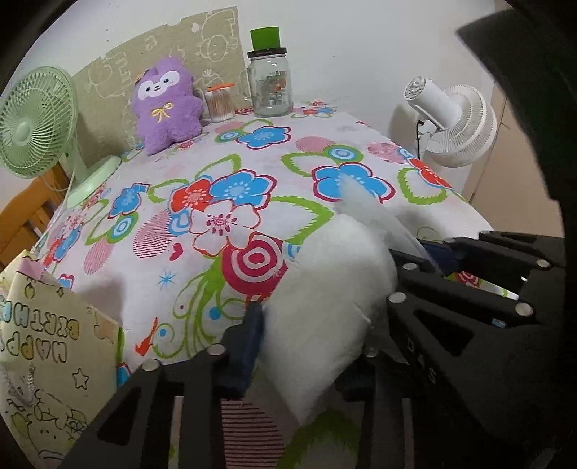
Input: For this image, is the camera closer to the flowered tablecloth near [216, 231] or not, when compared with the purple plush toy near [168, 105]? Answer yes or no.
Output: yes
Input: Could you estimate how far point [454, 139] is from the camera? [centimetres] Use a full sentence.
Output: Relative to the camera, point [454, 139] sits at a depth of 41.1 cm.
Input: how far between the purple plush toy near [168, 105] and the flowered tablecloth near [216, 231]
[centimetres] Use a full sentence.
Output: Measured point to point, the purple plush toy near [168, 105] and the flowered tablecloth near [216, 231] are 31.5 cm apart.
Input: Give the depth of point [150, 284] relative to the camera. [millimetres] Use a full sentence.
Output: The z-distance from the camera to point [150, 284] is 151 mm.
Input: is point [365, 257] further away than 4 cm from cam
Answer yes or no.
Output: yes
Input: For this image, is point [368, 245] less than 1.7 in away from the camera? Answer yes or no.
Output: no
